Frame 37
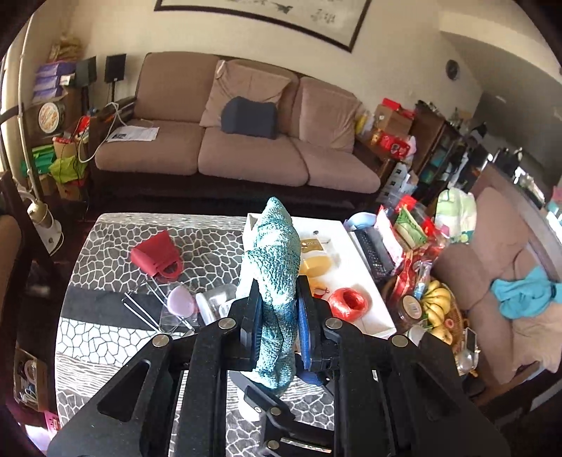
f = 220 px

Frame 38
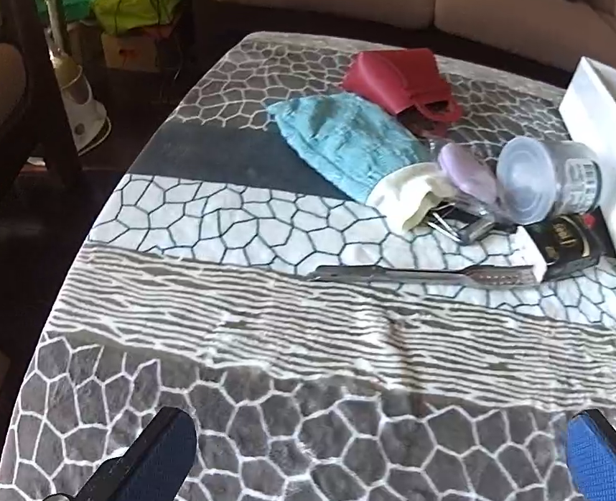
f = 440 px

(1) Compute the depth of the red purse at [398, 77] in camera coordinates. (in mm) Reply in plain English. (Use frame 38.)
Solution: Roughly 461 mm.
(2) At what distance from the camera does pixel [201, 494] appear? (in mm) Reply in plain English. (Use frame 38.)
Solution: Pixel [201, 494] sits about 239 mm away.
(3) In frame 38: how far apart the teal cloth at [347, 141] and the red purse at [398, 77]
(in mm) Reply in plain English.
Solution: 114 mm or so.
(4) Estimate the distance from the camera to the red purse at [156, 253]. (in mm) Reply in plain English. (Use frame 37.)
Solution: Its depth is about 455 mm.
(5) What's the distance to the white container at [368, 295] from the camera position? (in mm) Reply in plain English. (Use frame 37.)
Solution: I'd say 535 mm.
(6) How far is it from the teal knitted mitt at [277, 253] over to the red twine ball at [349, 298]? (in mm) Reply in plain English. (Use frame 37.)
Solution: approx 469 mm
